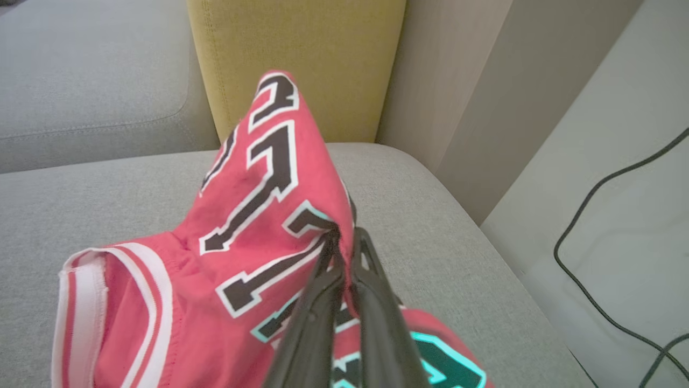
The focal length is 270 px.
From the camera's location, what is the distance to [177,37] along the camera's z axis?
26.63 inches

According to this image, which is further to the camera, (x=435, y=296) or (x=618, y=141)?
(x=618, y=141)

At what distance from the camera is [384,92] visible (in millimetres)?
489

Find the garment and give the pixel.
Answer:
(258,178)

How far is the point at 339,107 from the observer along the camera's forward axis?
468mm

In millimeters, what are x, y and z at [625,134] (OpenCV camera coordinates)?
(384, -110, 345)

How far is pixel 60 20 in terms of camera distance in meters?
0.635

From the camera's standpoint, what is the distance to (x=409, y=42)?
434mm

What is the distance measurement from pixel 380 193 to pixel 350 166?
0.217 feet

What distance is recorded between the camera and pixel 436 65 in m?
0.398

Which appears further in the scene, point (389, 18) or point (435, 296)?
point (389, 18)

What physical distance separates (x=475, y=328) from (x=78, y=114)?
24.50 inches

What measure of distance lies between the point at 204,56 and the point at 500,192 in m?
0.586

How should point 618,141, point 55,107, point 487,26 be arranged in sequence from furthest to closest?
1. point 55,107
2. point 618,141
3. point 487,26

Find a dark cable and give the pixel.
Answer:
(557, 250)

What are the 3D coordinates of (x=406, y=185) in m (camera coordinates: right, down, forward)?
(0.083, -0.042, 0.361)

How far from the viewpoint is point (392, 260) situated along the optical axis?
0.259m

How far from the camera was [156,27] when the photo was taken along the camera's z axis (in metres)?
0.685

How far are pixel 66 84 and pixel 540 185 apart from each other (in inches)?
33.93
